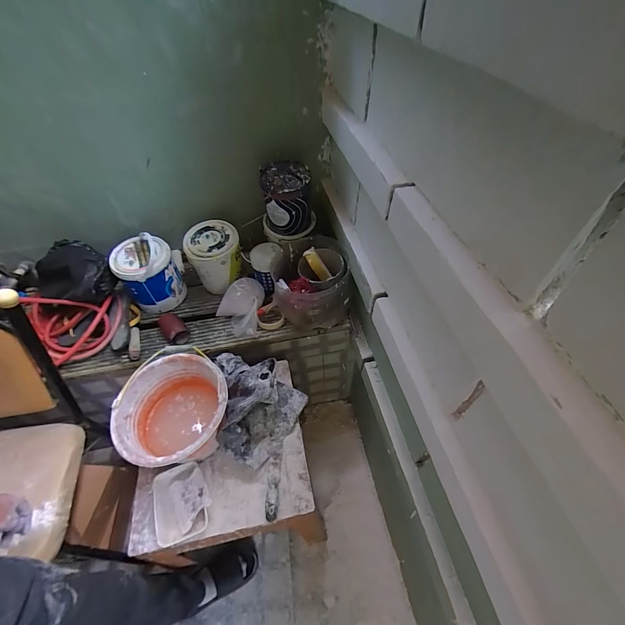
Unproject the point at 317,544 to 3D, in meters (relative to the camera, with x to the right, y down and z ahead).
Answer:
(0.018, 0.791, 1.101)

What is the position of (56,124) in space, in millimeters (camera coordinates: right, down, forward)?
(-692, -508, 875)

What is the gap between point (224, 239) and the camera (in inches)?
40.57

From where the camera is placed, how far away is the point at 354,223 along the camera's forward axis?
2.984ft

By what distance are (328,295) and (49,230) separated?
2.943 feet

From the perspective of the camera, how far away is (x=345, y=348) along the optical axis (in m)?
1.130

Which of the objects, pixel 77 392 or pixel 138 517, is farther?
pixel 77 392

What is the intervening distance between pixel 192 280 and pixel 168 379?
1.390 ft

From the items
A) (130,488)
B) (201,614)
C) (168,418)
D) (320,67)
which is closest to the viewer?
(320,67)

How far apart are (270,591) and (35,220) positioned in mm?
1367

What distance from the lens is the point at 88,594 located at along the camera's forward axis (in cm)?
57.4

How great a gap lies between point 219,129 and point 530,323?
0.985 m

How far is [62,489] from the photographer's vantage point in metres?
0.811

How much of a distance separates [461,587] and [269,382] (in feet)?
1.911

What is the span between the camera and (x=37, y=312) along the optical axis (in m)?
1.046

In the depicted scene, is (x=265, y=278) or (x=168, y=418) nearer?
(x=168, y=418)

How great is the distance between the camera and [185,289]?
113.2cm

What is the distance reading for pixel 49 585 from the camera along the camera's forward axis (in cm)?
52.2

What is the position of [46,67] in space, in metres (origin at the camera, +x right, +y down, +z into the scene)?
(-0.647, -0.596, 0.787)

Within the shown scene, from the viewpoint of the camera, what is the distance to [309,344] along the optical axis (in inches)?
42.07

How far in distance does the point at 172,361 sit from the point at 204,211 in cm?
61.1

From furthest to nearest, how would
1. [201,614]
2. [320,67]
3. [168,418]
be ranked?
[201,614]
[168,418]
[320,67]

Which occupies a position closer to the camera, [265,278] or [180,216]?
[265,278]
